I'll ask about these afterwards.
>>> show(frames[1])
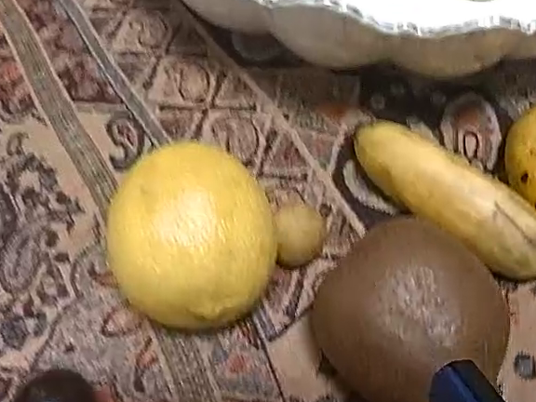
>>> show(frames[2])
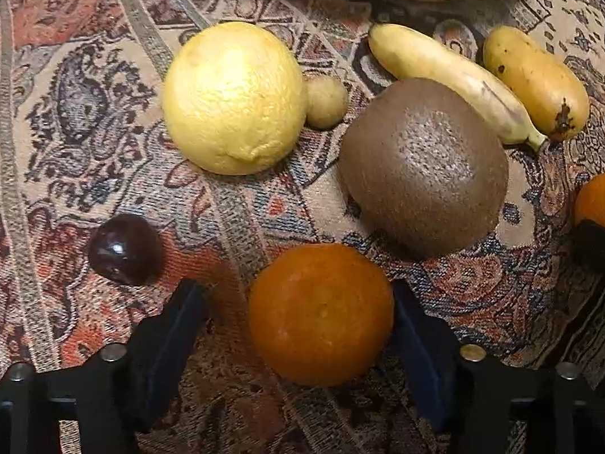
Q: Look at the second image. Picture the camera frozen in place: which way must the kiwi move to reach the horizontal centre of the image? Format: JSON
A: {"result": "left"}
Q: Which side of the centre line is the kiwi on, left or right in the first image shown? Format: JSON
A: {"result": "right"}
